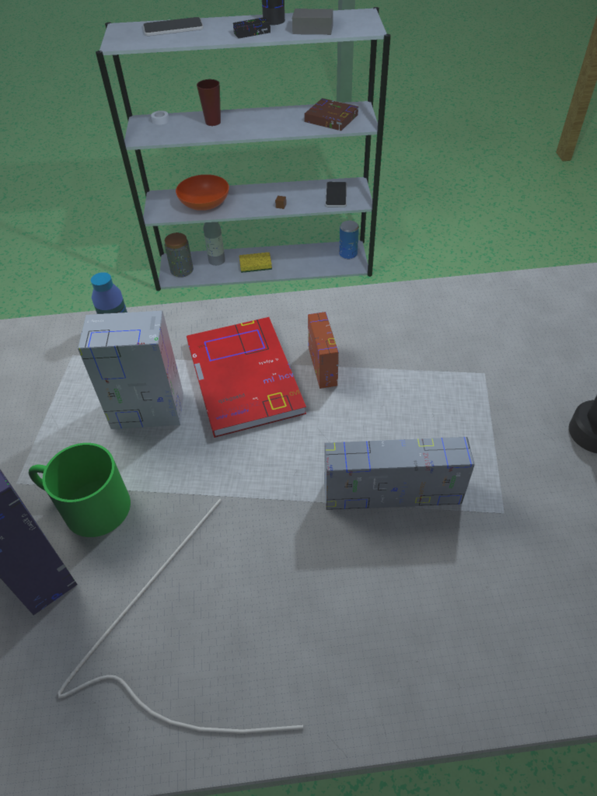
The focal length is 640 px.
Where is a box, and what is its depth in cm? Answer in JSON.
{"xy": [132, 368], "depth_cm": 80.7}
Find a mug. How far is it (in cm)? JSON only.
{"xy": [81, 481], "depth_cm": 82.5}
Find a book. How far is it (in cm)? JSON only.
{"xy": [244, 377], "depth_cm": 93.3}
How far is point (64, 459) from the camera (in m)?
0.780
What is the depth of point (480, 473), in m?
0.834
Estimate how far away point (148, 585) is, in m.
0.742
